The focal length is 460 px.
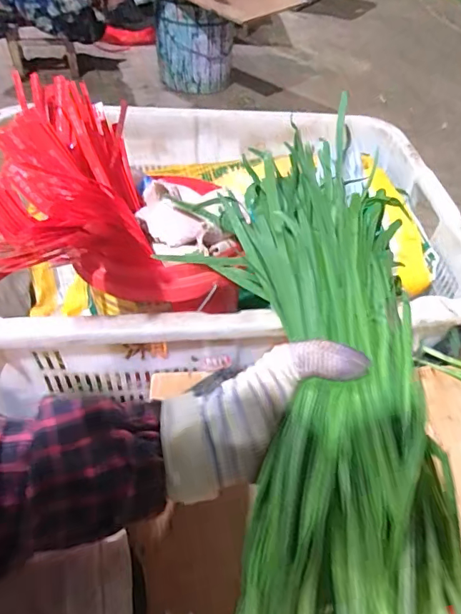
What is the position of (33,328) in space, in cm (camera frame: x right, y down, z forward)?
(-18.4, 1.8, 45.3)

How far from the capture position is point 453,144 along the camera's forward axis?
137.9 centimetres

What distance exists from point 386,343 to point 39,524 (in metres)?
0.241

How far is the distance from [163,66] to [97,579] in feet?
5.056

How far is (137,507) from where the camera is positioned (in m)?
0.300

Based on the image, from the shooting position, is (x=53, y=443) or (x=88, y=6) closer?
(x=53, y=443)

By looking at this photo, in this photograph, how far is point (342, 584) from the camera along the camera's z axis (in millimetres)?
238

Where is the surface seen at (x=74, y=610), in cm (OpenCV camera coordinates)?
(-10.0, 19.9, 32.4)

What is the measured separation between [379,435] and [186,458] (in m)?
0.121

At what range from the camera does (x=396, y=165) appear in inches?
27.63

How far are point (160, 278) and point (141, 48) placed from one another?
153.1 cm

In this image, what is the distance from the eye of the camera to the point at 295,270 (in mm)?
351

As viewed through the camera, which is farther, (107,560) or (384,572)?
(107,560)

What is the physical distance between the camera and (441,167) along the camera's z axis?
1333mm

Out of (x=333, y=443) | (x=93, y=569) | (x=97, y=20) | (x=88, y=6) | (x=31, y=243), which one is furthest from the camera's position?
(x=97, y=20)

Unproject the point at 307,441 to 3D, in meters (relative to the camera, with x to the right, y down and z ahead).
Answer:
(0.048, 0.082, 0.283)

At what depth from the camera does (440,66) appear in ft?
5.806

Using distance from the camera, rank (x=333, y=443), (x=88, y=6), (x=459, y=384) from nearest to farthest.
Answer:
1. (x=333, y=443)
2. (x=459, y=384)
3. (x=88, y=6)

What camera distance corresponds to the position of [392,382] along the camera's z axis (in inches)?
11.60

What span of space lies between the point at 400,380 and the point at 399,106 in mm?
1530

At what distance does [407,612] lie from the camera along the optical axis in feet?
0.723

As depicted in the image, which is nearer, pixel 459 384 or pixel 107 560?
pixel 107 560
